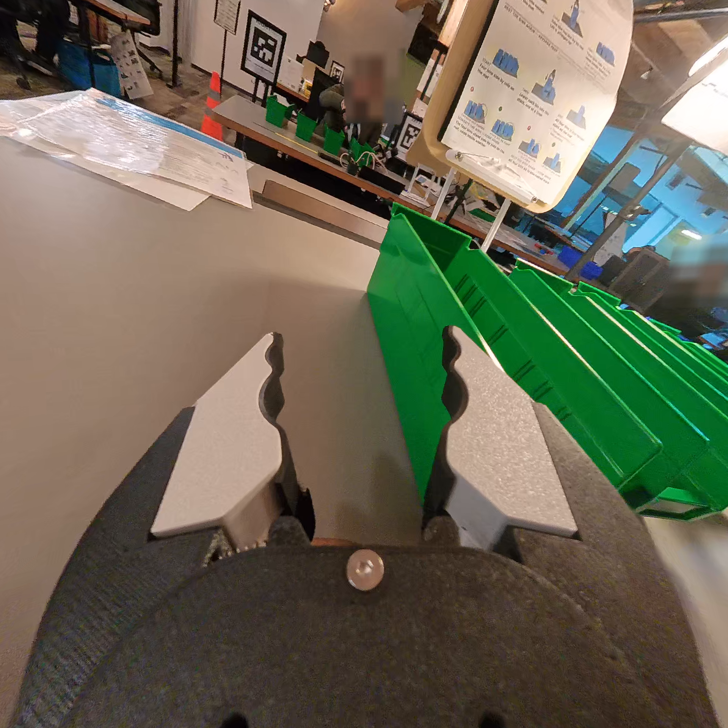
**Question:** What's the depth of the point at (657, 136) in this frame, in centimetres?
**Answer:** 407.7

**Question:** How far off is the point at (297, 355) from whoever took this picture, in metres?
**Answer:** 0.248

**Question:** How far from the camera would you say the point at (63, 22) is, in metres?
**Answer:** 2.507

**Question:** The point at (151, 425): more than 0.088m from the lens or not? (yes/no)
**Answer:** yes

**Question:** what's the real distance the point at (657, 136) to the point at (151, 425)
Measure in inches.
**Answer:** 252.1

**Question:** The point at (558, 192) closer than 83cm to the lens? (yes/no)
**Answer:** yes

